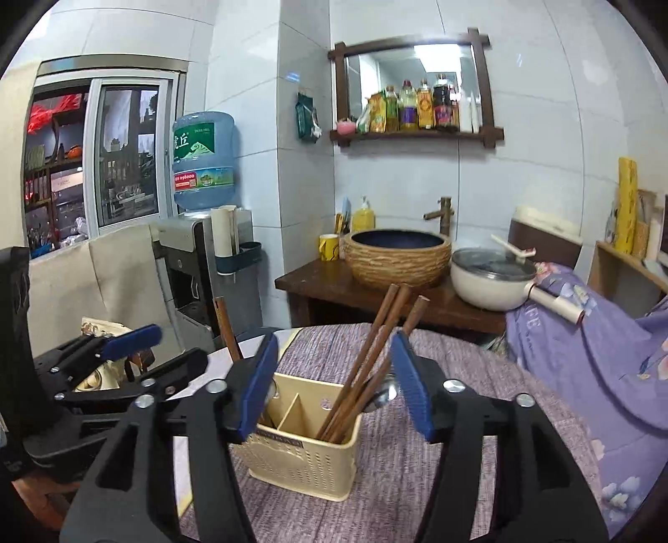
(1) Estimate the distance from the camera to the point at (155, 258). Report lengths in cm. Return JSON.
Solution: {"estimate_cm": 93.8}
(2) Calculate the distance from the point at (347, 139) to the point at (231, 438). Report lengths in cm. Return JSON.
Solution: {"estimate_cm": 118.2}
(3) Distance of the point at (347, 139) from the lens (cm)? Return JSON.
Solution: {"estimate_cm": 105.4}
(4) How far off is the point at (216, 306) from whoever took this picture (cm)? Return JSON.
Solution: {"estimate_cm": 23.8}
